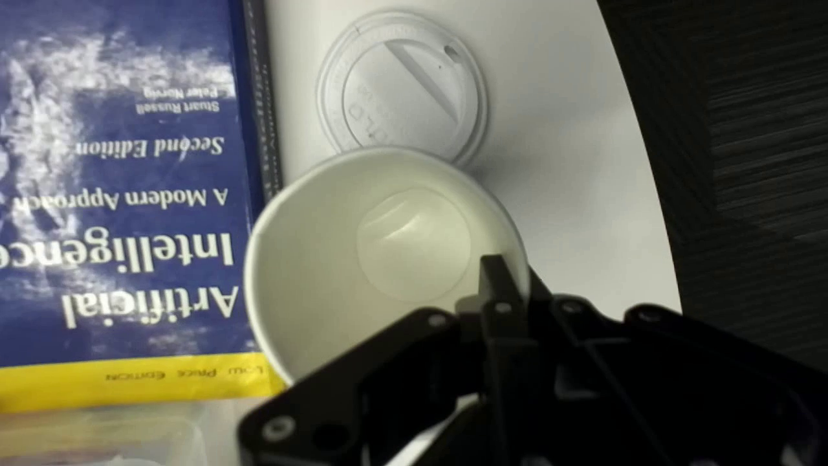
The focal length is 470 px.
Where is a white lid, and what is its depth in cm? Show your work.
Location: (401, 91)
Endpoints: (320, 75), (485, 95)
Size in pixels = √((485 - 320)² + (95 - 75)²) = 166 px
Real size ≈ 8.5 cm
Distance = focal length × real size / size in pixels = 470 × 8.5 / 166 = 24.1 cm
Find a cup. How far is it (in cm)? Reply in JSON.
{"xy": [375, 233], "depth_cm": 21.7}
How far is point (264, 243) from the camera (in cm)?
16.2
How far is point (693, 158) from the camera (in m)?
1.074
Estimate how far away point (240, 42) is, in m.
0.200
